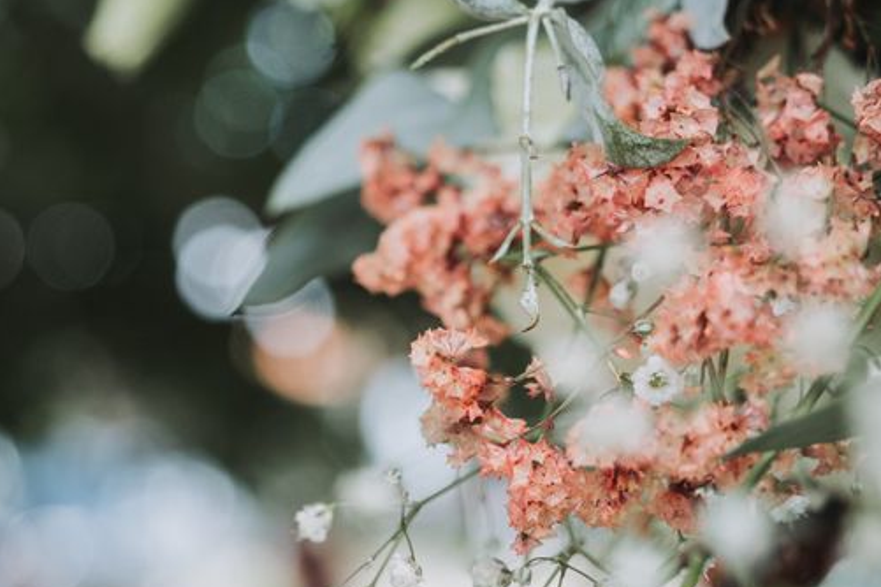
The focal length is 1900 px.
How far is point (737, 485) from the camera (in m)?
0.291
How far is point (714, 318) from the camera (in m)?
0.284
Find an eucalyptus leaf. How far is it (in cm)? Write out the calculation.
Location: (356, 127)
Edge pixels: (268, 202), (431, 90)
Apparent size = √((431 - 268)² + (202 - 90)²) = 198 px
Real size ≈ 3.8 cm
Depth = focal length · real size / apparent size = 1900 · 3.8 / 198 = 36.5 cm
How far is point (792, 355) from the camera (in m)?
0.287
